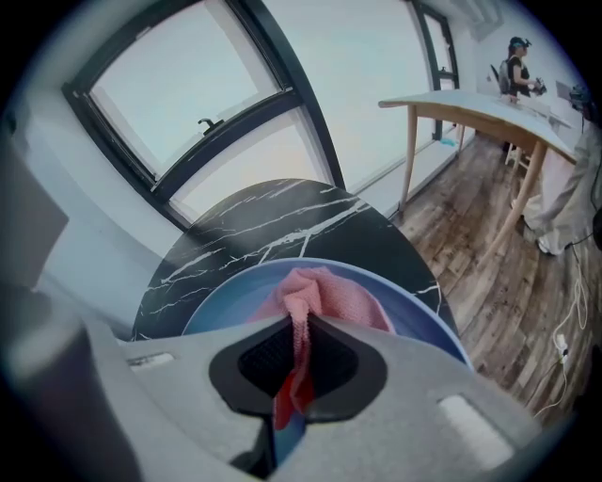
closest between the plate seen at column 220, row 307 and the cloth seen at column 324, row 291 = cloth
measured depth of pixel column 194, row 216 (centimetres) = 69.3
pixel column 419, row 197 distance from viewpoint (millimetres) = 950
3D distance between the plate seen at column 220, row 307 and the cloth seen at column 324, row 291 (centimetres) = 14.4
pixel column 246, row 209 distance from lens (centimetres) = 29.7
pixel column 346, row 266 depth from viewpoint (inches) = 4.7
